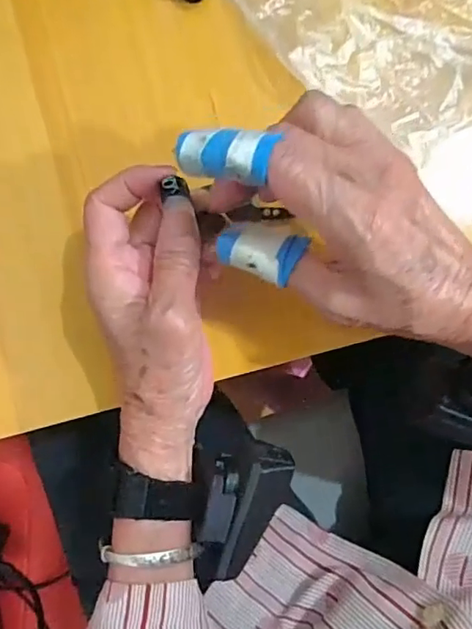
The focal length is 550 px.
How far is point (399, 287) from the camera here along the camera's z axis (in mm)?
221

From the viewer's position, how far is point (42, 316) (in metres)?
0.317

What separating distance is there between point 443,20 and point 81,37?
20.5 centimetres

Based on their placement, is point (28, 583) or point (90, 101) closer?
point (90, 101)

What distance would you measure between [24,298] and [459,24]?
0.293 meters

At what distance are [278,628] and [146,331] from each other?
0.672 feet

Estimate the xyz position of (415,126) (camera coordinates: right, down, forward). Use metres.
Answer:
(0.098, -0.103, 0.304)

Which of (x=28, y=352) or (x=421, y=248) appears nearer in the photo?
(x=421, y=248)

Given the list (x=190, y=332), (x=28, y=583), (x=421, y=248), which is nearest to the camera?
(x=421, y=248)

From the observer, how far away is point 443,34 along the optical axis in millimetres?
314

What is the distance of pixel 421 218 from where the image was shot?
22.3 centimetres

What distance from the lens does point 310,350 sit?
1.053ft

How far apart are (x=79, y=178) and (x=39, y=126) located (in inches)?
1.49

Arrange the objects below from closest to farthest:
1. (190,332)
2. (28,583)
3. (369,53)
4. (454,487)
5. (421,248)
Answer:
1. (421,248)
2. (190,332)
3. (369,53)
4. (454,487)
5. (28,583)

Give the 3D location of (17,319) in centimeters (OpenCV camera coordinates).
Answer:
(-12.7, 0.3, 31.7)

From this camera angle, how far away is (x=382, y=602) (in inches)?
11.58

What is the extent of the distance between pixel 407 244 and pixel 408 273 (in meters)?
0.011

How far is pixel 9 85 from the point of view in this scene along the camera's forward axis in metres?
0.320

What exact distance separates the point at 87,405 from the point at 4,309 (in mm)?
74

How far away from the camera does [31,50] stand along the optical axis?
32.0 cm

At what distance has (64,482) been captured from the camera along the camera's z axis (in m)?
0.393

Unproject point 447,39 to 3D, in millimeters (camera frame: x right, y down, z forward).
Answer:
(119, -155, 313)

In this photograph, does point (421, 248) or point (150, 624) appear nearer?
point (421, 248)
